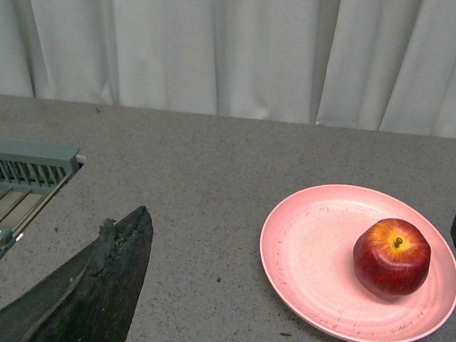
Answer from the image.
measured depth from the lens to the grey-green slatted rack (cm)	62
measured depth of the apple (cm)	36
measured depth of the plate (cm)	45
